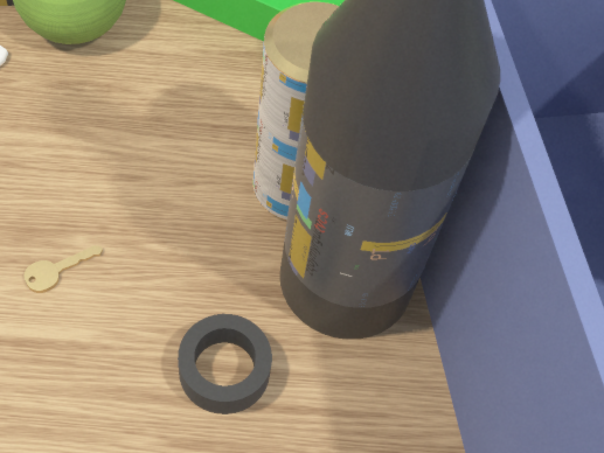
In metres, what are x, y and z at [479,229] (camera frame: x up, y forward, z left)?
(-0.001, 0.432, -0.081)

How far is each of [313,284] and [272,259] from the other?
6.5 cm

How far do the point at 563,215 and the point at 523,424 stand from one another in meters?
0.098

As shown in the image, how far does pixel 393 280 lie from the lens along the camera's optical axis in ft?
1.503

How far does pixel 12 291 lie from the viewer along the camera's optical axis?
0.509 meters

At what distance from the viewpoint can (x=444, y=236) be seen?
19.08 inches

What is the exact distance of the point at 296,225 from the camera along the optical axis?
1.489 ft

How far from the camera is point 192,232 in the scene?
538 millimetres

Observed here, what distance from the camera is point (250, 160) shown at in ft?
1.864

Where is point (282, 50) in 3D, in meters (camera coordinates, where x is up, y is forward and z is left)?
(0.084, 0.439, 0.009)

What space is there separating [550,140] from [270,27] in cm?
22.7

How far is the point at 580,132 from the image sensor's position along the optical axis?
0.597 m

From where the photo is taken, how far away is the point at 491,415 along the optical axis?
44.2cm

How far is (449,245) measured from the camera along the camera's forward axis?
0.479 metres

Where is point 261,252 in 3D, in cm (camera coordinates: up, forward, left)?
(-1.5, 53.6, 2.4)
